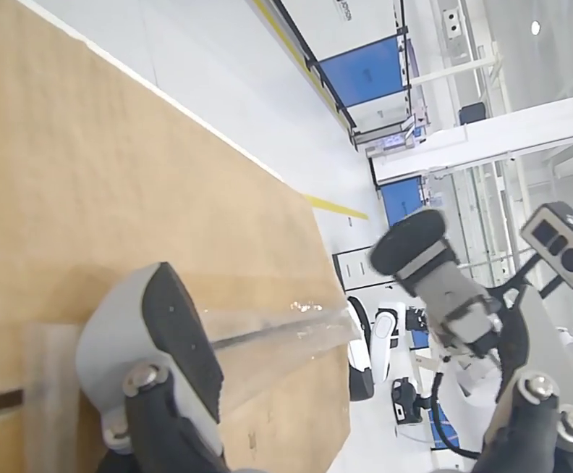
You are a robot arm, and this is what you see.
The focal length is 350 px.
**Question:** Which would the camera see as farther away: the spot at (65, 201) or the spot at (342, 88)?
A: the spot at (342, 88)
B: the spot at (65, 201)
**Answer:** A

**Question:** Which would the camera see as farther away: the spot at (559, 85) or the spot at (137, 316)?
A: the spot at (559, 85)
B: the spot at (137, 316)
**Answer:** A

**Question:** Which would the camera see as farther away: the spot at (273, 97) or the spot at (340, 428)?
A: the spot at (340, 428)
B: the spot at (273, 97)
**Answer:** B

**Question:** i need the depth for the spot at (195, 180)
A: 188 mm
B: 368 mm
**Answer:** A

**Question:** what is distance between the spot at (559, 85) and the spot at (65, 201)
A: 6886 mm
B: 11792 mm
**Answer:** A

